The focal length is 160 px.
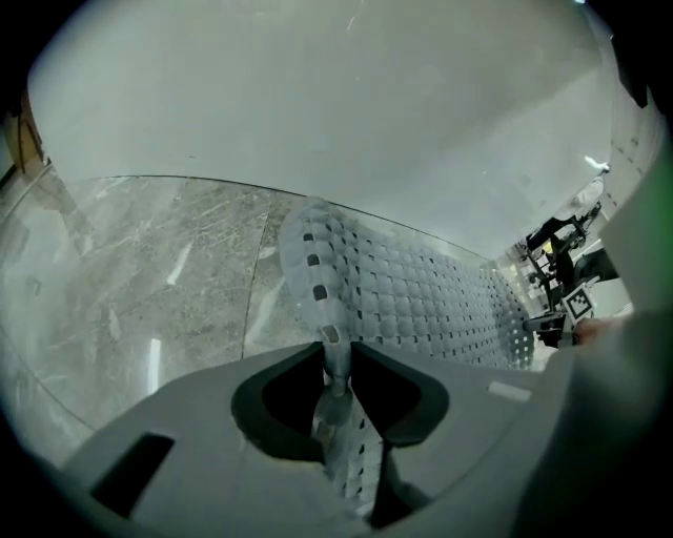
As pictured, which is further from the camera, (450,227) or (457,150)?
(450,227)

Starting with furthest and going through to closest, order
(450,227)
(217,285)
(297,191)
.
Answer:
(450,227) → (297,191) → (217,285)

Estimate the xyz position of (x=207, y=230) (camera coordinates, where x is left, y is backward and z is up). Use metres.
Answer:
(0.154, -0.157, 0.041)

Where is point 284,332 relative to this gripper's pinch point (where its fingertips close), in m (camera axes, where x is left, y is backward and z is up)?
(0.057, -0.031, -0.011)

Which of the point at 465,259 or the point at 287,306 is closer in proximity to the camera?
the point at 287,306

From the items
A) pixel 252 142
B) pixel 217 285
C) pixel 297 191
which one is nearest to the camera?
pixel 217 285

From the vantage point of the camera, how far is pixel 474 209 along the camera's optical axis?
266 mm

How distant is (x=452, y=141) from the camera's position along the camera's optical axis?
157mm

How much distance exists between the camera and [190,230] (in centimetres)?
14.9

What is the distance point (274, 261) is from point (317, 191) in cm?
13.5

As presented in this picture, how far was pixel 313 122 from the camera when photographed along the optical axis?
148 mm

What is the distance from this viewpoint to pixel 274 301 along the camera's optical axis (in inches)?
5.99

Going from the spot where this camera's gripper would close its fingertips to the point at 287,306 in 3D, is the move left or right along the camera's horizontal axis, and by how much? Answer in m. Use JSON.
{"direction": "left", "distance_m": 0.057}

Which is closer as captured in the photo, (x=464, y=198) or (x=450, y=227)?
(x=464, y=198)

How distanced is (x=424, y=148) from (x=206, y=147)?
0.978ft

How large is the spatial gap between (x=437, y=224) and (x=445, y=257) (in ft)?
0.247

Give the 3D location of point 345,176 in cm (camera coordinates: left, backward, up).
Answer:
(-1.4, -21.6, 13.2)

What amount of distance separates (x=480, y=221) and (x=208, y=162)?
544 mm

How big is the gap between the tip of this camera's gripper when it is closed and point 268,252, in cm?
12.7

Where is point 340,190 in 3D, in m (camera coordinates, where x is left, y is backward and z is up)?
(-0.006, -0.238, 0.118)

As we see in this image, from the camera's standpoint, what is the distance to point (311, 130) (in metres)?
0.157

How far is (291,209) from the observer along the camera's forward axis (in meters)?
0.218

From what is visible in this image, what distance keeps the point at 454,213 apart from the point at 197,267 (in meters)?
0.435

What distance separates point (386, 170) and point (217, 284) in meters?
0.260

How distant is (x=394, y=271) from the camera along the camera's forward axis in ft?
0.701

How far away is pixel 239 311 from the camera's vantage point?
13.5cm

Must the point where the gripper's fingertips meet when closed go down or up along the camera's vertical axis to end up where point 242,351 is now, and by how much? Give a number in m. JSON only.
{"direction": "down", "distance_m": 0.024}
